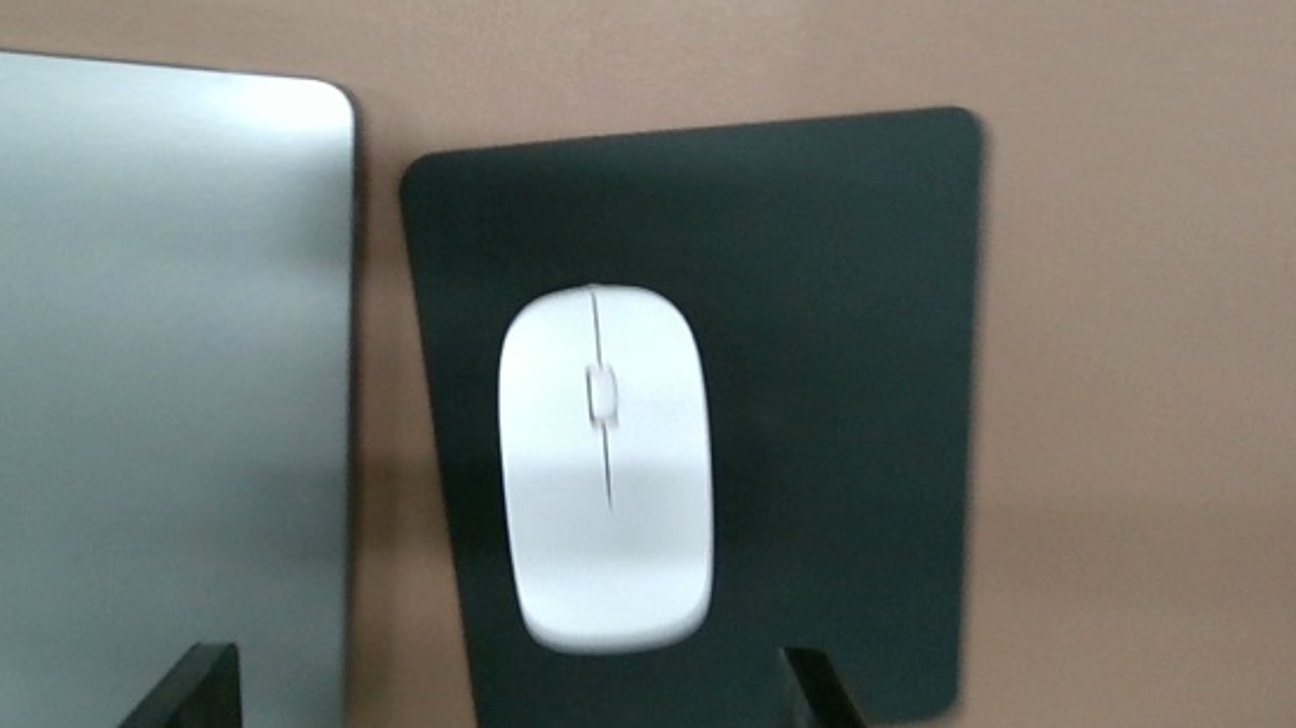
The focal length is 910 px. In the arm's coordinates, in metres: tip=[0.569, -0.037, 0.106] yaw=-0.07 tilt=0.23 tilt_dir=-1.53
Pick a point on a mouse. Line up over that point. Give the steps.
Mouse: pixel (604, 445)
Spot straight below the gripper: (523, 422)
Offset right in the picture ≈ 0.025 m
Offset up in the picture ≈ -0.007 m
Picture right, in the arm's axes = (cos(yaw), sin(yaw)) = (cos(-0.07), sin(-0.07)) = (0.998, -0.070)
Picture up, in the arm's axes = (-sin(yaw), cos(yaw)) = (0.070, 0.998)
Move = offset right × picture right + offset up × picture up = 0.025 × (0.998, -0.070) + (-0.007) × (0.070, 0.998) = (0.024, -0.009) m
New position = tip + move = (0.569, -0.037) + (0.024, -0.009) = (0.593, -0.046) m
Length of the move = √(0.024² + (-0.009)²) = 0.026 m
Already lined up (within 0.02 m)? 0.026 ≥ 0.02, so no
